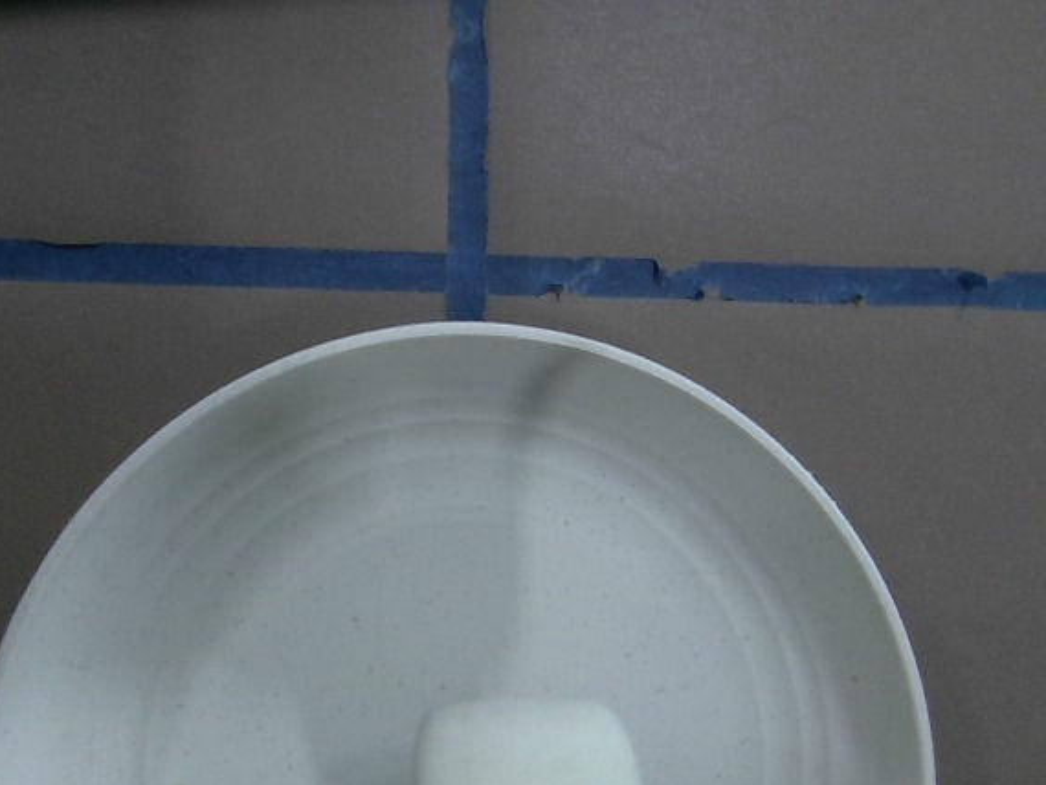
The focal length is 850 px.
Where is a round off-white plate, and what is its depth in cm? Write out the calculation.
Pixel: (239, 606)
Endpoints: (21, 601), (892, 601)
Apparent size = 892 - 21 = 871 px
Physical size ≈ 19.0 cm
Distance = focal length · physical size / apparent size = 850 · 19.0 / 871 = 18.5 cm
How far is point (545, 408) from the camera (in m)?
0.198
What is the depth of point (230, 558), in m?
0.199
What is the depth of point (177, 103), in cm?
20.9
